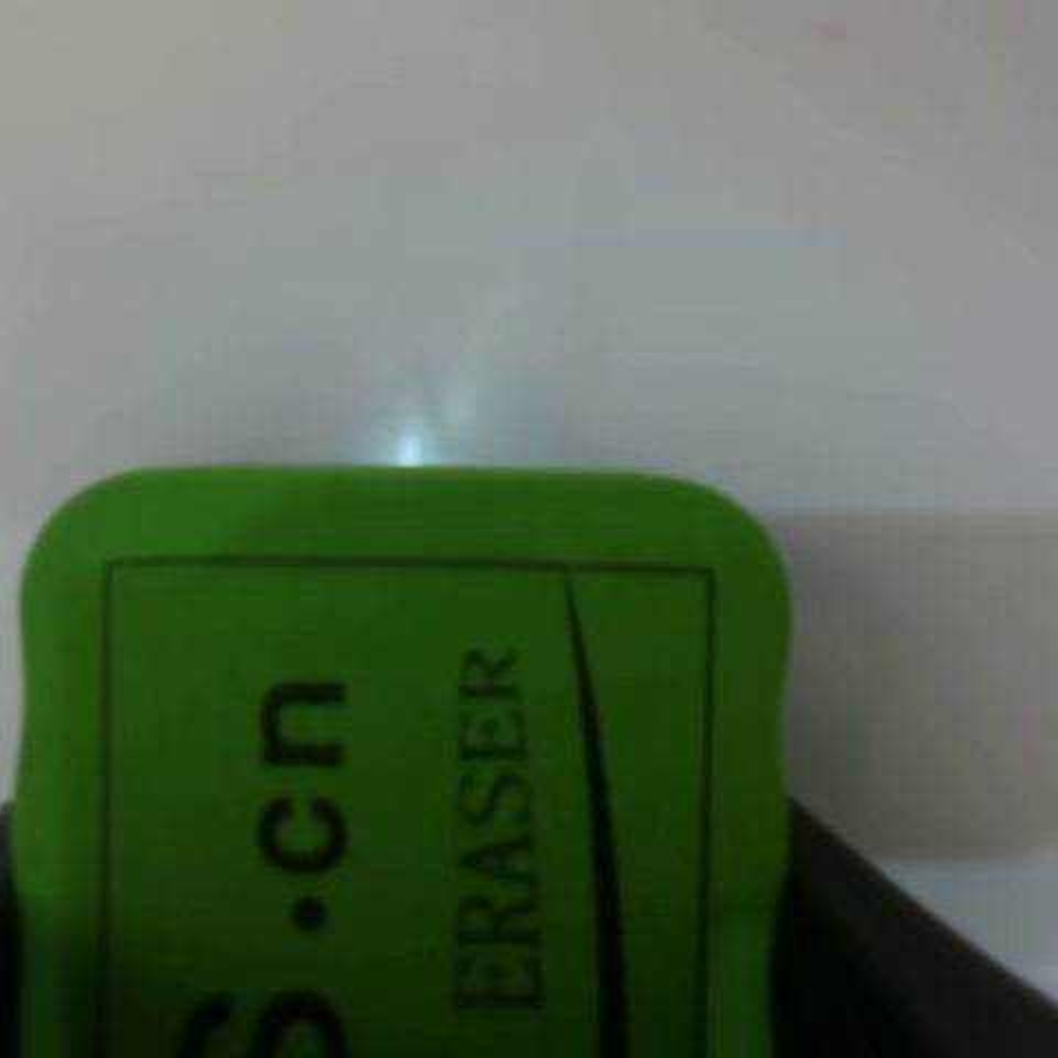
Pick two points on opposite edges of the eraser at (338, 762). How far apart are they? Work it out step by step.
Actual span ≈ 5.4 cm
Endpoints: (18, 762), (781, 762)
Apparent span = 781 − 18 = 763 px
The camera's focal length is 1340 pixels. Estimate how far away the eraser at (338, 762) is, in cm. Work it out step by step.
Depth = focal length × actual span ÷ apparent span = 1340 × 5.4 ÷ 763 = 9.5 cm
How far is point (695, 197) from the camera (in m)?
0.128
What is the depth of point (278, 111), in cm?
12.9
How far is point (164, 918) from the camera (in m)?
0.094
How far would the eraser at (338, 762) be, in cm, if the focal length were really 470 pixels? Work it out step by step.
Depth = focal length × actual span ÷ apparent span = 470 × 5.4 ÷ 763 = 3.3 cm
